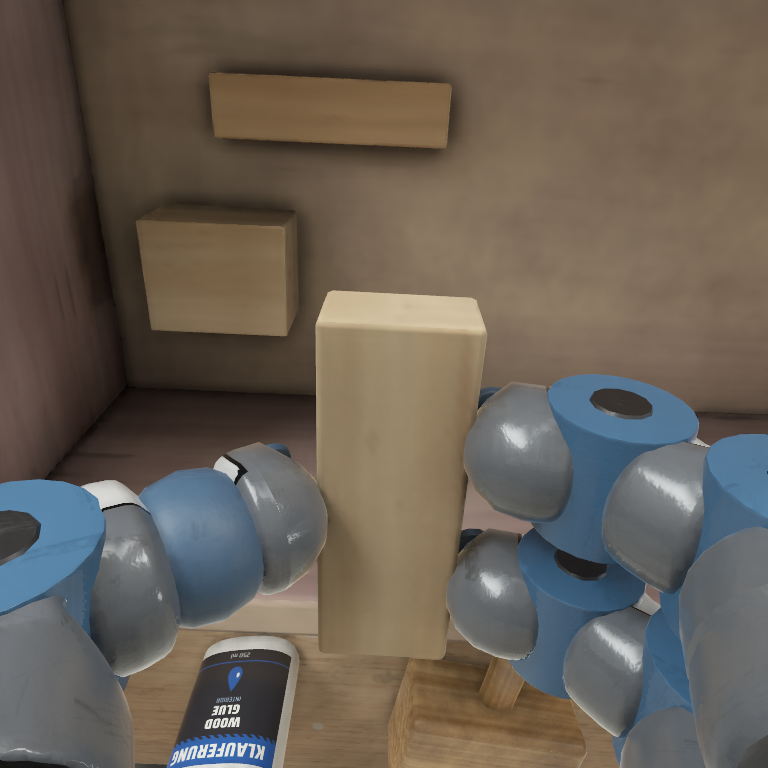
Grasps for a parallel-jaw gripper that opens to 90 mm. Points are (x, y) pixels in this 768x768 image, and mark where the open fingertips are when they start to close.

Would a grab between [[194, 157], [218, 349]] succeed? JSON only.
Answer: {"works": true}

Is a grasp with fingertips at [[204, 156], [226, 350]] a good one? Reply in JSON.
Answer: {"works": true}

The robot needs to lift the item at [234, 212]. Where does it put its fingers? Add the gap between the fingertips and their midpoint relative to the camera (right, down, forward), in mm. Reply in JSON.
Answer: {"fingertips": [[221, 169], [261, 346]], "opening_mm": 69, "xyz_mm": [-54, -46, 227]}

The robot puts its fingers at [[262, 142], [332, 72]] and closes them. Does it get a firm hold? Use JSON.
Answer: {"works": false, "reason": "too_narrow"}

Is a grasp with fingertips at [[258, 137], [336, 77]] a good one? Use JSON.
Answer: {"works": false, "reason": "too_narrow"}

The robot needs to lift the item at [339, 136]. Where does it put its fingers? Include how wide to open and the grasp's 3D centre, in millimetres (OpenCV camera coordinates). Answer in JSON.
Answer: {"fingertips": [[332, 175], [333, 40]], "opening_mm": 43, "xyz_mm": [-18, -95, 206]}

